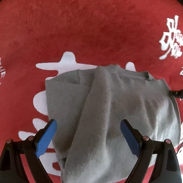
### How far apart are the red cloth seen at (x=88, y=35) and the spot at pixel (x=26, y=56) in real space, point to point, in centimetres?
18.0 cm

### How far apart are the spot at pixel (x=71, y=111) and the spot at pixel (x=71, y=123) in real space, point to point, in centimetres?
2.5 cm

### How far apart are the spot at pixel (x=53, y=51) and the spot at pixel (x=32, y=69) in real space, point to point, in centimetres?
8.4 cm

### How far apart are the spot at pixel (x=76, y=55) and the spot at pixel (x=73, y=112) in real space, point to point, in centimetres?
15.1 cm

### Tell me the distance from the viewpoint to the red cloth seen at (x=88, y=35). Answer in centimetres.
16.9 cm

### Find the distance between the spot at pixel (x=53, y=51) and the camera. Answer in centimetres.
19.5 cm

